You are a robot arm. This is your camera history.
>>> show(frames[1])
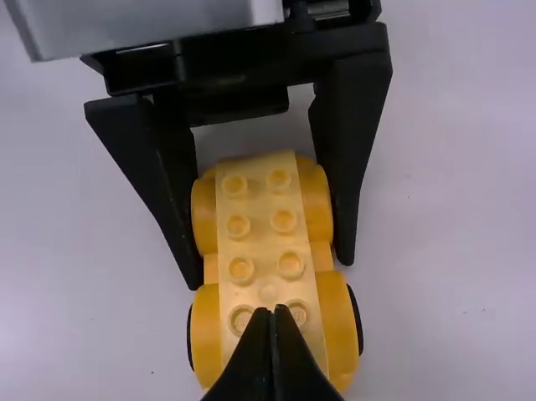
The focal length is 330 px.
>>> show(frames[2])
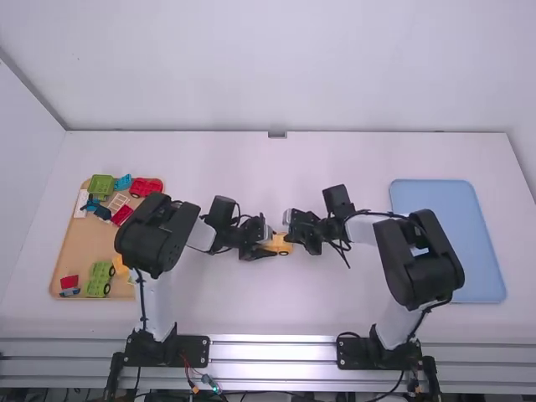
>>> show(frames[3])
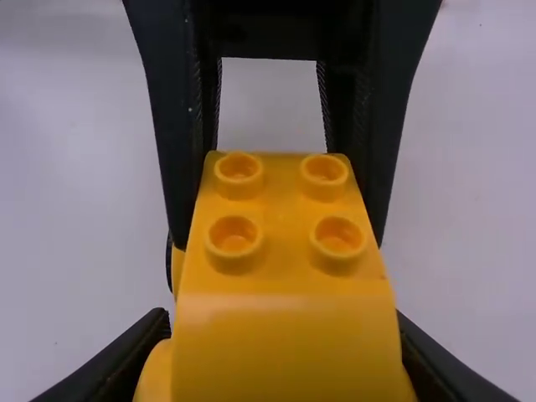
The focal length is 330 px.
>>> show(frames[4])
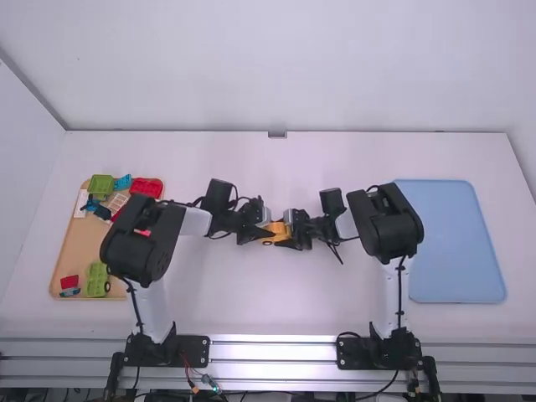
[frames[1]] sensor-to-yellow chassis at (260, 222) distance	11.6 centimeters
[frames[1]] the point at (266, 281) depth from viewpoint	10.7 centimeters
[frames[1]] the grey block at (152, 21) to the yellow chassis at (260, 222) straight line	7.5 centimeters
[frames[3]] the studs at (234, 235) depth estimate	5.8 centimeters
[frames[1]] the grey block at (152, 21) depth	5.1 centimeters
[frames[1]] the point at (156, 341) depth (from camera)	13.8 centimeters
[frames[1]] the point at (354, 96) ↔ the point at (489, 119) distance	11.5 centimeters
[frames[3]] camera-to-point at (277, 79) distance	22.5 centimeters
